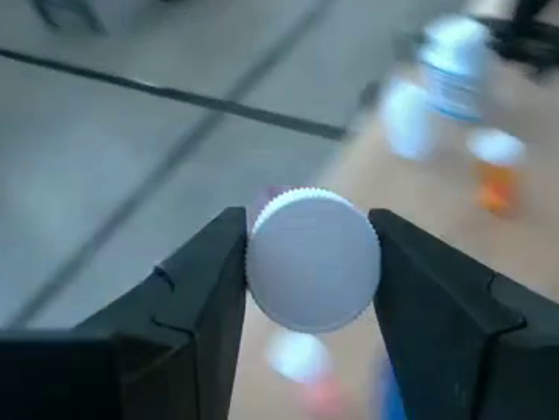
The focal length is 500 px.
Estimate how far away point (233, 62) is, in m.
2.667
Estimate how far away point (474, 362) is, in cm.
6.3
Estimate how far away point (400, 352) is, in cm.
8.6
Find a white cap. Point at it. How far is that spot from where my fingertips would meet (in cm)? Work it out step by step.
Where the fingertips would meet: pixel (316, 233), depth ≈ 11.0 cm
White cap: pixel (314, 260), depth ≈ 9.4 cm
Forward = object depth - fingertip depth = 9.4 - 11.0 = -1.6 cm
Right of the fingertips ≈ -0.2 cm
Down from the fingertips ≈ 0.2 cm
Total distance = √(forward² + right² + down²) = √((-1.6)² + (-0.2)² + 0.2²) = 1.6 cm
